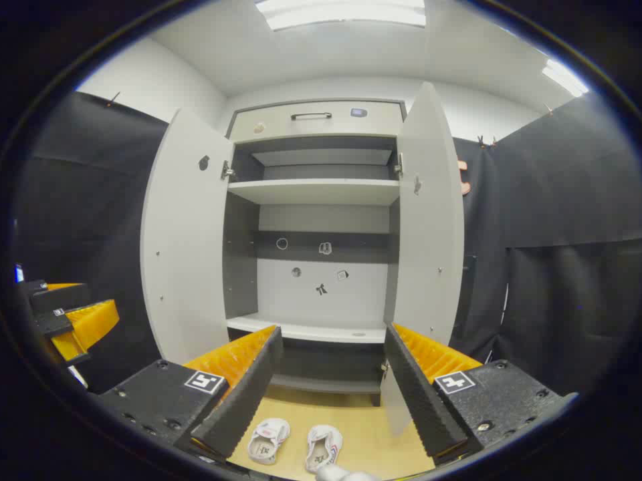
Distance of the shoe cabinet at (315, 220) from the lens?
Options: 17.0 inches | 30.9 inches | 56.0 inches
30.9 inches
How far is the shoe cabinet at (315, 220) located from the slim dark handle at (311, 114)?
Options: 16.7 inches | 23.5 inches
16.7 inches
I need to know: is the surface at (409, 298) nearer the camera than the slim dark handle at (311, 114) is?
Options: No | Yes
Yes
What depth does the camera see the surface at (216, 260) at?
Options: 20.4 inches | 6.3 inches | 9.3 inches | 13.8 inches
20.4 inches
